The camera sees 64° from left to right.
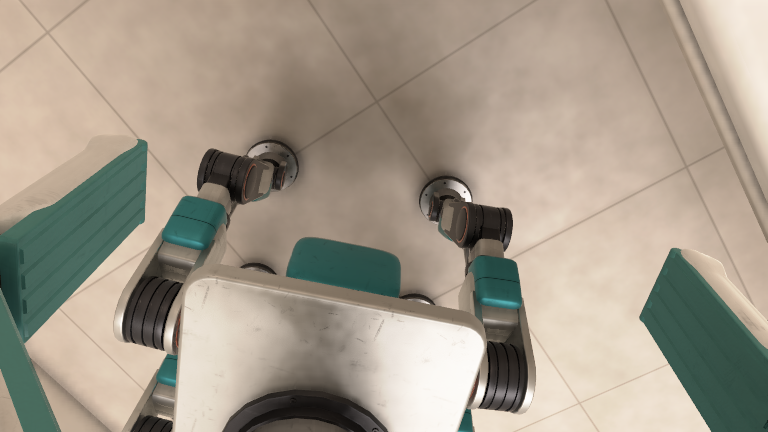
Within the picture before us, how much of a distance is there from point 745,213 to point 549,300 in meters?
0.39

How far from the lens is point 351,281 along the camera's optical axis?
0.66 metres

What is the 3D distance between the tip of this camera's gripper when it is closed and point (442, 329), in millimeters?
440

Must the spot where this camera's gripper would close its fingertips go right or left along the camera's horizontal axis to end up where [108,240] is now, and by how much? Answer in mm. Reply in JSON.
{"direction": "left", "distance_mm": 74}

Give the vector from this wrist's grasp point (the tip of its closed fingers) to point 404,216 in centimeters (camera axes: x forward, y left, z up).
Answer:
(99.0, -3.3, 0.4)

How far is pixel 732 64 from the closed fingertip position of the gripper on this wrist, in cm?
22.8

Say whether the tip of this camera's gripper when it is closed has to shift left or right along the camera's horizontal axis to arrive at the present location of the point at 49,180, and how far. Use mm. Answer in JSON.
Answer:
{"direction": "left", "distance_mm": 78}

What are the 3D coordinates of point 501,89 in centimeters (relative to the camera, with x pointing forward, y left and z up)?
(105.1, -20.1, 21.6)

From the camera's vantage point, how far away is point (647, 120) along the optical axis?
41.98 inches

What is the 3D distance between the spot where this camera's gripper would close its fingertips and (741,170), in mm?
280

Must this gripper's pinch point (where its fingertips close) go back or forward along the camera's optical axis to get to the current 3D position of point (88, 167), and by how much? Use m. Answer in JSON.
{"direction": "back", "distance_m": 0.032}

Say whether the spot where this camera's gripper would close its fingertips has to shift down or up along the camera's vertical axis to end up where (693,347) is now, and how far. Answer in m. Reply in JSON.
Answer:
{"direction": "down", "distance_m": 0.028}

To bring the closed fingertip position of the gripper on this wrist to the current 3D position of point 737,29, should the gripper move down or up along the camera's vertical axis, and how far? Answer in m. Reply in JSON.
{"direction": "up", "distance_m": 0.093}

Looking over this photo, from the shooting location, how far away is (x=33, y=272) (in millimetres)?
117

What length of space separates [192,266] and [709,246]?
95.2cm

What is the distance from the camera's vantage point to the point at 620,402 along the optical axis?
134.1 cm

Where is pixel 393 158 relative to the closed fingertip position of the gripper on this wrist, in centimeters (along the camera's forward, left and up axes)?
(94.0, -1.1, 10.9)

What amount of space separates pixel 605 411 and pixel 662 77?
0.74 m

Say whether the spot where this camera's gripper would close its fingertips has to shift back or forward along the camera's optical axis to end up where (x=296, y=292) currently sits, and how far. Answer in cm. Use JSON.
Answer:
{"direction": "forward", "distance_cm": 41.3}

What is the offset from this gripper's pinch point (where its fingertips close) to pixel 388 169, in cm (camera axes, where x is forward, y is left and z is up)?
(95.0, -0.2, 8.9)
